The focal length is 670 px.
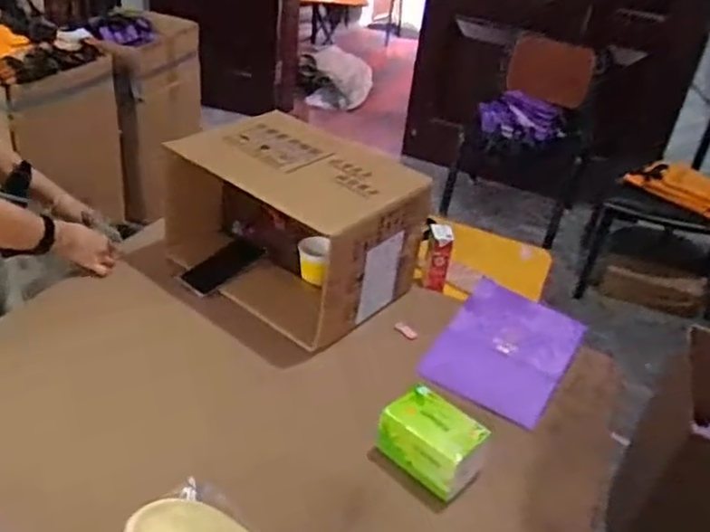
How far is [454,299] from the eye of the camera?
1.188 metres

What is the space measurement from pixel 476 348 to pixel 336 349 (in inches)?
9.31

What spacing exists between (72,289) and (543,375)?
2.444ft

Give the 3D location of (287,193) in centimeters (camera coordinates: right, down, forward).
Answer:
(-10.1, -10.9, 99.7)

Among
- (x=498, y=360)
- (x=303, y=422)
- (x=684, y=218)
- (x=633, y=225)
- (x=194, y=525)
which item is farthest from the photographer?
(x=633, y=225)

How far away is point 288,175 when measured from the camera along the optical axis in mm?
1024

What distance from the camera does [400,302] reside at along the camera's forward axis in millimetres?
1164

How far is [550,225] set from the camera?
90.75 inches

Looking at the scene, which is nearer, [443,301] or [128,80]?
[443,301]

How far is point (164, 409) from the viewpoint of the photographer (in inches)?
39.65

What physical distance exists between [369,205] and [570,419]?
44.3 cm

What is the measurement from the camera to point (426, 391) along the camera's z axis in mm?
916

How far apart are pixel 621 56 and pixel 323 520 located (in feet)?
6.080

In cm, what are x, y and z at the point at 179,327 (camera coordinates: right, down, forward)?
(-26.8, 9.5, 101.7)

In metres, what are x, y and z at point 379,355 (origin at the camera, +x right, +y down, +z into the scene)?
(0.040, 0.143, 1.066)

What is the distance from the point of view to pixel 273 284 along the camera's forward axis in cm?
116.6

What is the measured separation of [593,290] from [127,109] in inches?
59.38

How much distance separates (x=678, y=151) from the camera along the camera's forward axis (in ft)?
6.895

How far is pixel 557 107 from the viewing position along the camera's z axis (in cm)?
202.6

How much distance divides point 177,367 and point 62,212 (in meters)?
0.391

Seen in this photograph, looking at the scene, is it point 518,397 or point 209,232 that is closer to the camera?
point 518,397

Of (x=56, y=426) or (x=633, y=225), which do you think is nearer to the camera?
(x=56, y=426)

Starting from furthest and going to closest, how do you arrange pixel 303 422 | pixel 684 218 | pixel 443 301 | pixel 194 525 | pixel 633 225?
pixel 633 225, pixel 684 218, pixel 443 301, pixel 303 422, pixel 194 525
